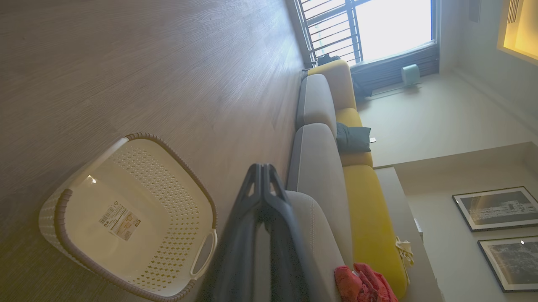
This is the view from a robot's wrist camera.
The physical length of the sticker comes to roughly 0.07 m.
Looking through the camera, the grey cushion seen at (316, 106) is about 2.03 m away.
